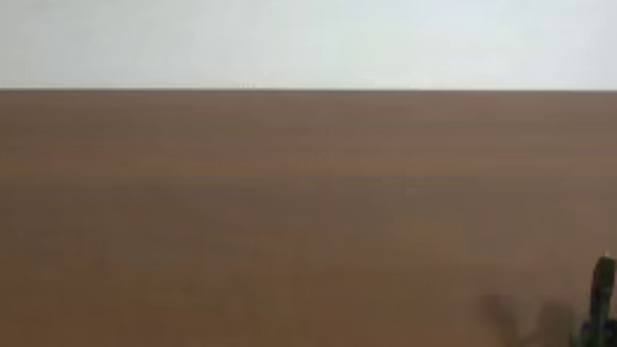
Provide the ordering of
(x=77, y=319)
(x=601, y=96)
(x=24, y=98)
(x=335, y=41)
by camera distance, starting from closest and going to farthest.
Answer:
(x=77, y=319) → (x=24, y=98) → (x=335, y=41) → (x=601, y=96)

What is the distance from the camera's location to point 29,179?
1.552 ft

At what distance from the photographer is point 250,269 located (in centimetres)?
42.1

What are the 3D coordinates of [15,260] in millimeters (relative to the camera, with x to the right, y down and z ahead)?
(-158, 47, 399)

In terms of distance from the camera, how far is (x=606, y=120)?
2.224 feet

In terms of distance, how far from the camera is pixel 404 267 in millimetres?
445

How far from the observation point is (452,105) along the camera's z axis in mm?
665

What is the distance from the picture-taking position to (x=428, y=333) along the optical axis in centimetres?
39.6

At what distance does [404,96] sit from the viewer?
67.0 centimetres

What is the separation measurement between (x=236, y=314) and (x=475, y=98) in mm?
370

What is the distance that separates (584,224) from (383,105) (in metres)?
0.195

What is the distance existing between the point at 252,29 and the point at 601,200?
28.4 centimetres

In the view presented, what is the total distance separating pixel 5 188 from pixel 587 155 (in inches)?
16.60

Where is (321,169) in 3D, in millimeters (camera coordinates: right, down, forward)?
(7, -2, 537)

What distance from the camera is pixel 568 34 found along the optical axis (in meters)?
0.700

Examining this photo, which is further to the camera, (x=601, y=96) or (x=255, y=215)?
(x=601, y=96)

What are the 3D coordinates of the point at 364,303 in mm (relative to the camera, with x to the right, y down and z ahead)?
(28, 68, 410)

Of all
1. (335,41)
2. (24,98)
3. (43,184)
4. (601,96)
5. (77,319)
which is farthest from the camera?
(601,96)

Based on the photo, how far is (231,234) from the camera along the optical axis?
0.450 metres

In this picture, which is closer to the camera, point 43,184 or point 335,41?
point 43,184

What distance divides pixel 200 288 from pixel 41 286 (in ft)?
0.271

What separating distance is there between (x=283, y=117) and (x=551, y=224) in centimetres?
20.8

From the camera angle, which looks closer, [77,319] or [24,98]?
[77,319]
